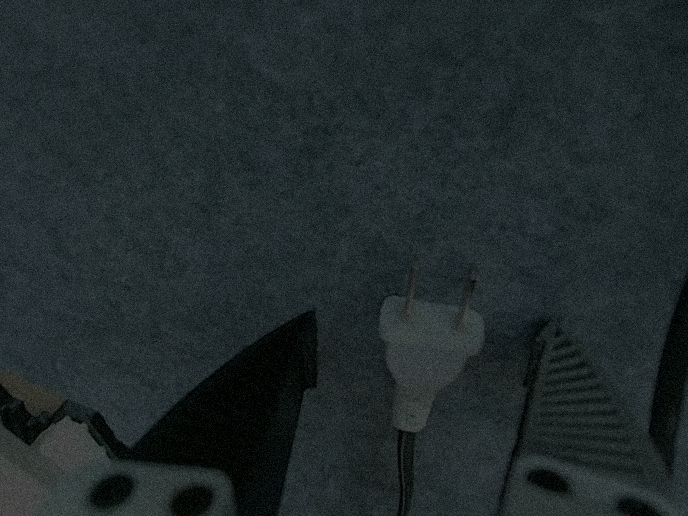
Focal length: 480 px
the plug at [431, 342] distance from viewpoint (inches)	4
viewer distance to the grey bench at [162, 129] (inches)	4
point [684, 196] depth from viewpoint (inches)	3
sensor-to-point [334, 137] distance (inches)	4
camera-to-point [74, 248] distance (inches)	6
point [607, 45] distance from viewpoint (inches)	3
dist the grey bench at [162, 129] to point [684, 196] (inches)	4
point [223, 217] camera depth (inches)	5
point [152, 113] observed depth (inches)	4
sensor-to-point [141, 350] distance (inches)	6
